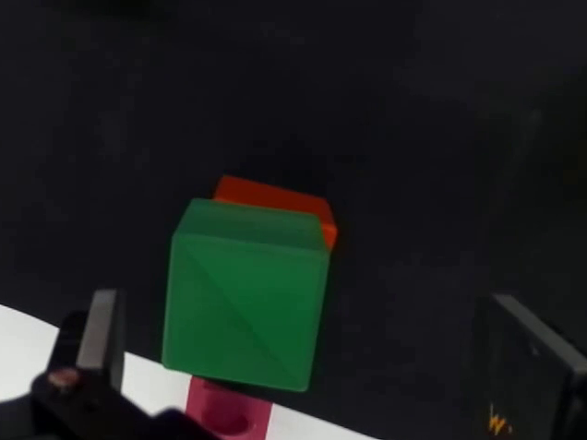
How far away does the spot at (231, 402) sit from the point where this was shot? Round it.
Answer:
That's 0.33 m.
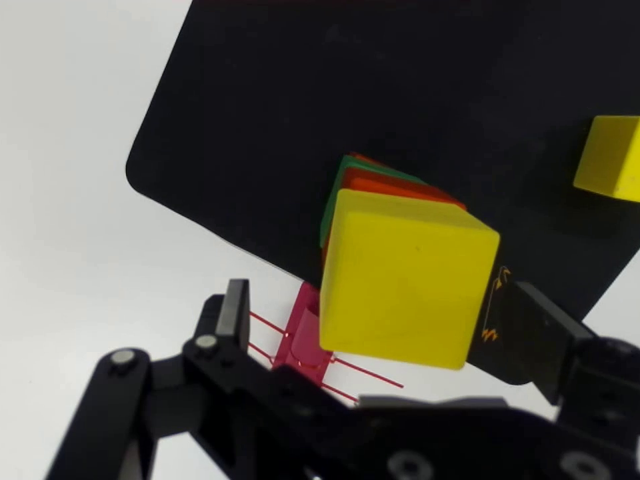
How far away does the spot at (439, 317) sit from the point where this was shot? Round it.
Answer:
That's 0.15 m.
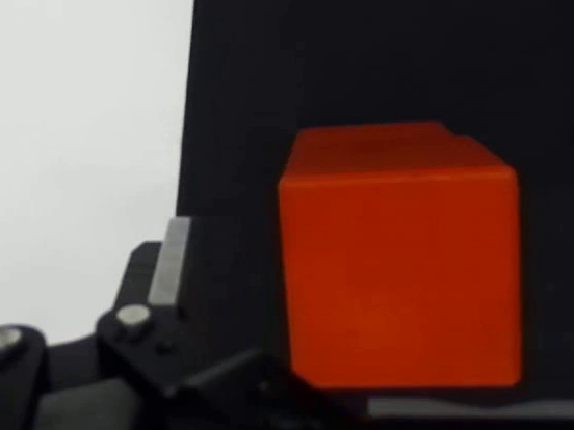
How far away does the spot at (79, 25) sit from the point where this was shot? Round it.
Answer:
That's 0.25 m.
